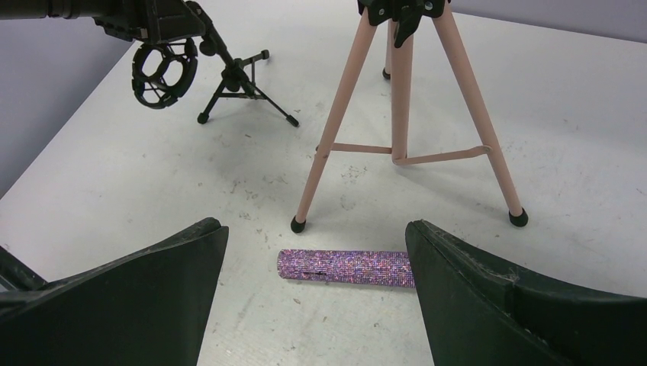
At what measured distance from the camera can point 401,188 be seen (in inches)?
18.12

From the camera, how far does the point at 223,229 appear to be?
0.147 metres

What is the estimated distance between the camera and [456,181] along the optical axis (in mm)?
449

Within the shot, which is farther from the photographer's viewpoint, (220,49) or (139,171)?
(139,171)

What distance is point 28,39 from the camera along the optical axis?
1.931 ft

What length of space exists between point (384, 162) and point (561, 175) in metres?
0.227

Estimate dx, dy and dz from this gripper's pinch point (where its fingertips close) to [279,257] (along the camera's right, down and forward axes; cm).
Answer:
(-5.0, 7.7, 27.2)

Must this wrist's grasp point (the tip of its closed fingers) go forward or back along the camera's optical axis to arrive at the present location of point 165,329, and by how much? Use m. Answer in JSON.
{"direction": "back", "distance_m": 0.056}

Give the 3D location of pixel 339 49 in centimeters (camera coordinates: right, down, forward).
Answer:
(3.4, -23.7, 59.0)

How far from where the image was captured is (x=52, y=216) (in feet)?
1.858

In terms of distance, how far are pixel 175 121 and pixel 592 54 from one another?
68.2 cm

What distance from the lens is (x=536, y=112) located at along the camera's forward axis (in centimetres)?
46.7

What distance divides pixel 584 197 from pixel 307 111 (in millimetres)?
403

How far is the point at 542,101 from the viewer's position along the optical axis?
1.547 feet

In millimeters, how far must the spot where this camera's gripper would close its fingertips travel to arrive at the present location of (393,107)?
231

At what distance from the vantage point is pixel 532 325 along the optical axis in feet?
0.202

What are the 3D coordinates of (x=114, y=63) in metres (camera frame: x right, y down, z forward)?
(-0.463, -0.266, 0.733)

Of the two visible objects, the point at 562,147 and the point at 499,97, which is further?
the point at 499,97

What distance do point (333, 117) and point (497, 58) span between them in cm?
36.8

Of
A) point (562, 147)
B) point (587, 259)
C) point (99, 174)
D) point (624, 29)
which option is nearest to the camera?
point (587, 259)

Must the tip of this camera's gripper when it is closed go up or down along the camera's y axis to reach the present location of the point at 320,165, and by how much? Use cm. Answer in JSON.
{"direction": "up", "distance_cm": 3.7}

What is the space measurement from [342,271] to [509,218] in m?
0.221

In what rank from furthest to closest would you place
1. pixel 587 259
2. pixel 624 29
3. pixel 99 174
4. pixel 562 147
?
pixel 99 174 → pixel 624 29 → pixel 562 147 → pixel 587 259

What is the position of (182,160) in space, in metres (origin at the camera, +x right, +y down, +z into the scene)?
(-0.234, -0.037, 0.559)

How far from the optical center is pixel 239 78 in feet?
1.677

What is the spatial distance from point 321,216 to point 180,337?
0.368 meters
